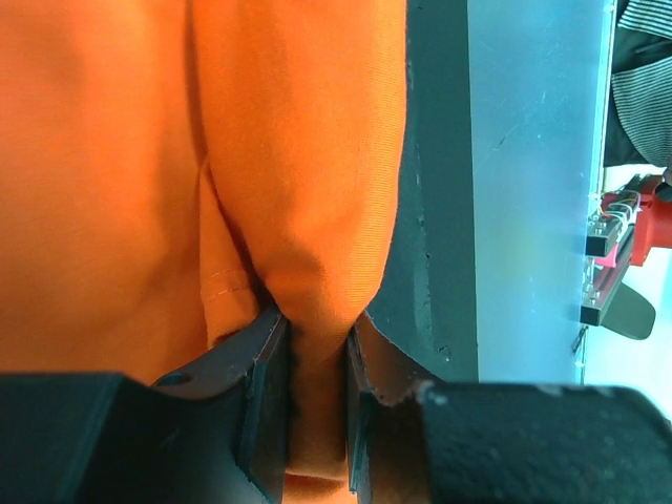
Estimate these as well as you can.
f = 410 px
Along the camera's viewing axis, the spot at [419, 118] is 24 centimetres out.
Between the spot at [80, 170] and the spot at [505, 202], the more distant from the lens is the spot at [505, 202].
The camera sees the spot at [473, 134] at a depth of 30 centimetres.
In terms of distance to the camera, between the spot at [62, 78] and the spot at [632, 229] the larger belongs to the spot at [632, 229].
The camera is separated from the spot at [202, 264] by 12 centimetres.
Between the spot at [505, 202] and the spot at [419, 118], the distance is 16 centimetres.
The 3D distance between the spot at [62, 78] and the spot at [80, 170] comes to 2 centimetres.
